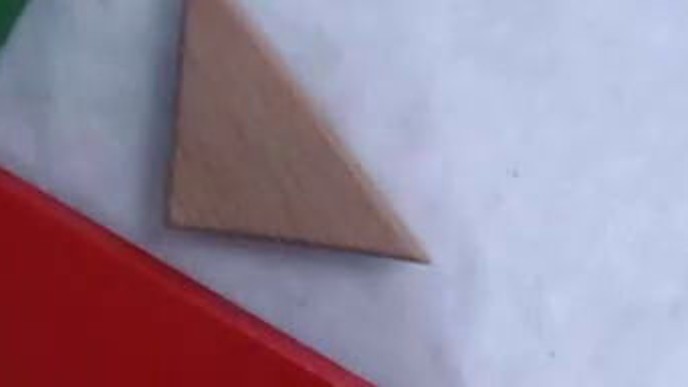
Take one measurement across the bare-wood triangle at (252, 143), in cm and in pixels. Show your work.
Real size ≈ 2.3 cm
Opposite edges: (166, 209), (311, 100)
Size in pixels = √((311 − 166)² + (209 − 100)²) = 181 px
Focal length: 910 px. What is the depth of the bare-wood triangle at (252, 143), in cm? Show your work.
Distance from the camera = focal length × real size / size in pixels = 910 × 2.3 / 181 = 11.6 cm
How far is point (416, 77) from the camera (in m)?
0.125
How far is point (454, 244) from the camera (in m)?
0.130
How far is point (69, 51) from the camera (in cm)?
12.1
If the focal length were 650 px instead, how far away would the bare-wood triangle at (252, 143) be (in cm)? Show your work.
Distance from the camera = focal length × real size / size in pixels = 650 × 2.3 / 181 = 8.3 cm
